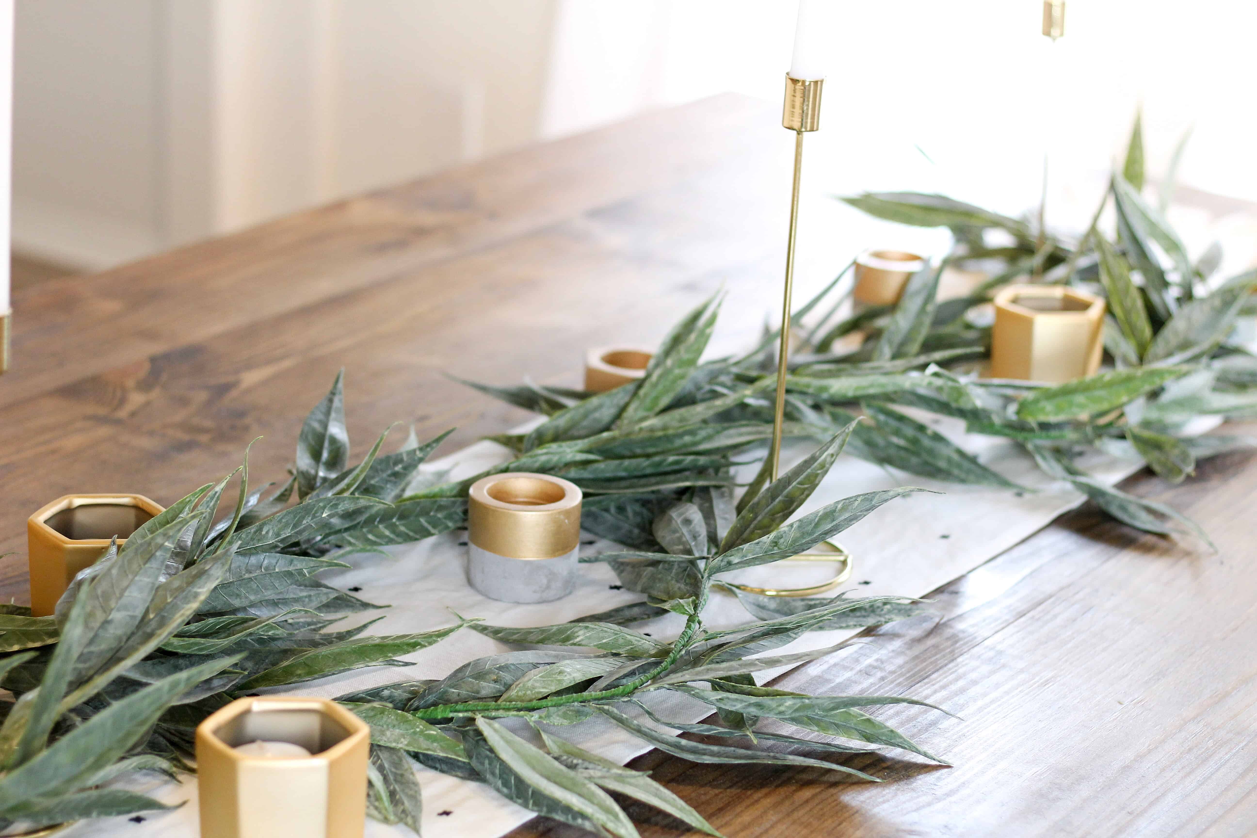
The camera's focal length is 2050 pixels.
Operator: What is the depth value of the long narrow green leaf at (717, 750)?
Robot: 103.6cm
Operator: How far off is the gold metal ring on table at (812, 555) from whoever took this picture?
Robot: 129.3cm
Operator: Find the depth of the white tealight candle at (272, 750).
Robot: 93.1cm
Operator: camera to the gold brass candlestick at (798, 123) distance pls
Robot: 118.3cm
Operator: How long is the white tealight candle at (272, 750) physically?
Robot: 3.4cm
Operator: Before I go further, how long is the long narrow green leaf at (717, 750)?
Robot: 14.7cm
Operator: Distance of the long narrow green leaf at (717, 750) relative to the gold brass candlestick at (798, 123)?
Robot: 37.2cm
